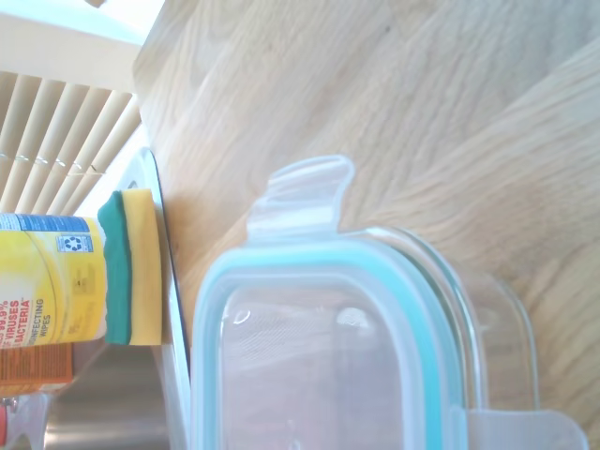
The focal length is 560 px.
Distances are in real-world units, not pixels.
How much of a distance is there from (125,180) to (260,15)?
21.0cm

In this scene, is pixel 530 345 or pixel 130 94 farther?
pixel 130 94

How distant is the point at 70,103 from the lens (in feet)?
1.85

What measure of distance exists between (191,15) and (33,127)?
0.993 feet

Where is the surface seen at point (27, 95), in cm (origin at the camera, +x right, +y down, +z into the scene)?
(-26.9, -12.8, 54.5)

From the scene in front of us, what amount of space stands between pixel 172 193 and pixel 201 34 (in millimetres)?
108

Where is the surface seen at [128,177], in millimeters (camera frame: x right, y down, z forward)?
(-143, -41, 450)

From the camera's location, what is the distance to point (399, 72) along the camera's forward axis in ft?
0.73

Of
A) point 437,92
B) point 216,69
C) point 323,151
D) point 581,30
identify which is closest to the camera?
point 581,30

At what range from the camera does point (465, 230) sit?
197mm

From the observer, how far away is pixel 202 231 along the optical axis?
1.162 ft

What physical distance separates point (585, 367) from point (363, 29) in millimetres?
158

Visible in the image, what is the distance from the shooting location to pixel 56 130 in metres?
0.60

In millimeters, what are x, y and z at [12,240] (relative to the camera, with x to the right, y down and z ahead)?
(-219, 9, 421)

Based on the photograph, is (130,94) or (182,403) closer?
(182,403)

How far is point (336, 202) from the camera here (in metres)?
0.25

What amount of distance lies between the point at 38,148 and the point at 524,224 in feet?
1.90

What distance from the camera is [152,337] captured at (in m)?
0.37

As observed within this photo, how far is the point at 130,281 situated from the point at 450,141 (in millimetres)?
244

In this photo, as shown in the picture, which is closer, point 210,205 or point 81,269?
point 210,205

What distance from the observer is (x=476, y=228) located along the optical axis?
0.19 metres

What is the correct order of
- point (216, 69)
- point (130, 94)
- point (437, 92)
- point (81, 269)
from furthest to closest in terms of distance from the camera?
point (130, 94) > point (81, 269) > point (216, 69) > point (437, 92)

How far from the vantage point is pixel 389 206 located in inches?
8.91
